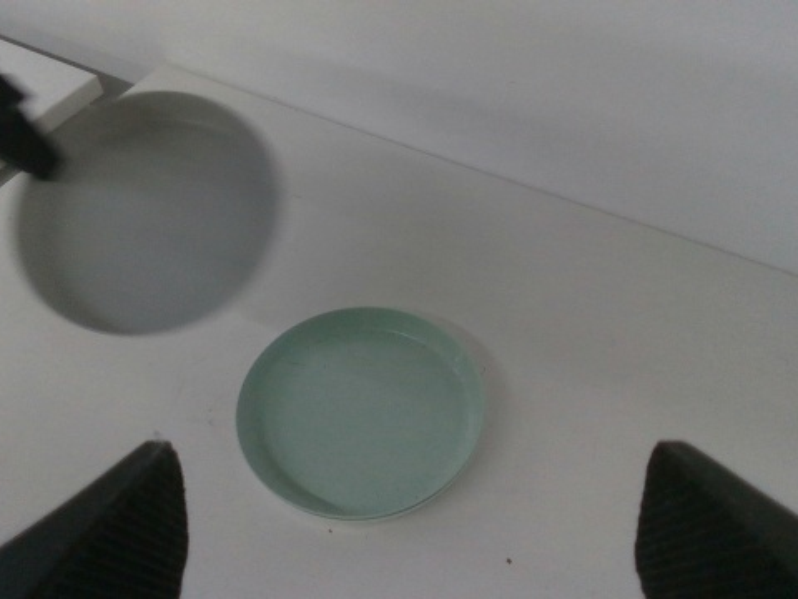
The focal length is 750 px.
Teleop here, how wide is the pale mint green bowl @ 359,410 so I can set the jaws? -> 0.185 m
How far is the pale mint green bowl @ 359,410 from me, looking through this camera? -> 0.577 m
